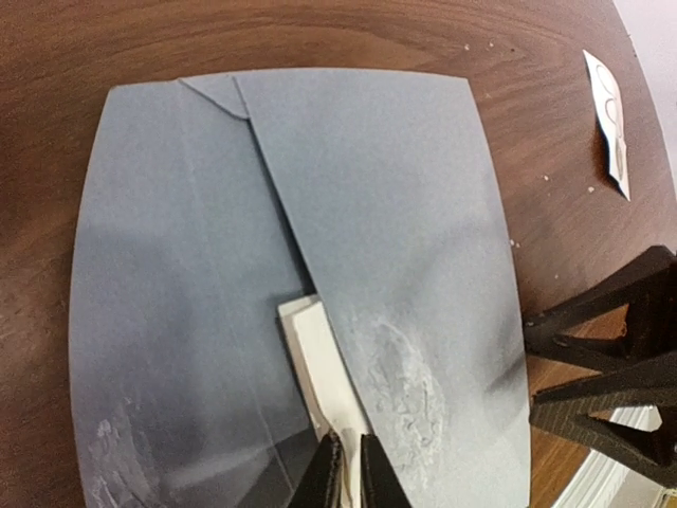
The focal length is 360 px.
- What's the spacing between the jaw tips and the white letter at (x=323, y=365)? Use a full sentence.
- The straight-line distance between the gripper tips and the white letter at (x=323, y=365) is 0.027 metres.
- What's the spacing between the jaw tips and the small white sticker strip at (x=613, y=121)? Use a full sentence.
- The straight-line distance between the gripper tips and the small white sticker strip at (x=613, y=121) is 0.284 metres.
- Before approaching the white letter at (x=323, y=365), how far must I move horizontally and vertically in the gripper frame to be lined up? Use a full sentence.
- Aligning the claw with the white letter at (x=323, y=365) in the end effector's frame takes 0.008 metres left and 0.023 metres up.
